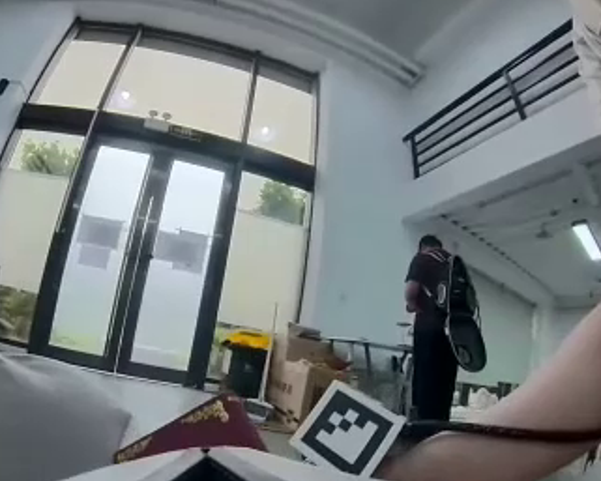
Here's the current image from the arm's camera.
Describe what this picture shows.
A tilted view of a high-ceilinged room shows tall glass double doors, a person wearing a backpack, cardboard boxes, a dark red item with gold markings and a railing on an upper level.
Depth-wise, which is further back, point <10, 457> or point <351, 283>?
point <351, 283>
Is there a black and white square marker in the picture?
Yes, there is a black and white square marker near the bottom of the picture.
Point <302, 90> is how far from the camera? [meters]
4.29 meters
Does the gap between the lens and the book at <201, 425> exceed 0.5 meters? Yes or no?
no
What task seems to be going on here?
No clear task can be made out, though someone is standing with their head bent down and a bare arm reaches in close to the camera.
Which one is deeper in the image, point <32, 231> or point <298, 70>?
point <298, 70>
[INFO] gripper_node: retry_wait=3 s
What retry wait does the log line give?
The log line gives a retry wait of 3 s.
